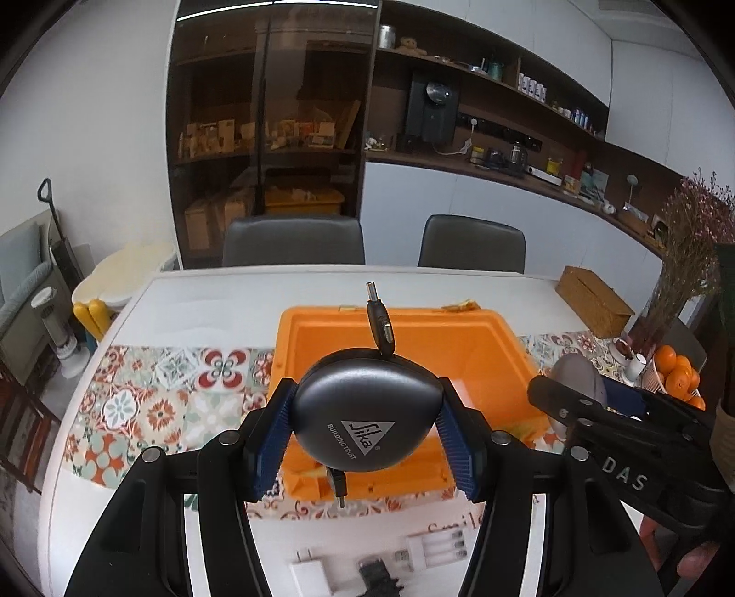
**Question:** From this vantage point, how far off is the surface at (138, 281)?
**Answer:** That's 100.4 cm.

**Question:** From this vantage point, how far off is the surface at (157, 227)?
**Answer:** That's 125.2 cm.

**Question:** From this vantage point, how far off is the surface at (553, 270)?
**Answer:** That's 146.0 cm.

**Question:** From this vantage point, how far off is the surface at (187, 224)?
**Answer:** That's 110.9 cm.

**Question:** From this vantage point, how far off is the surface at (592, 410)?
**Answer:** That's 9.2 cm.

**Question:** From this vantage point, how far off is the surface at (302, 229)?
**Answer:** That's 70.3 cm.

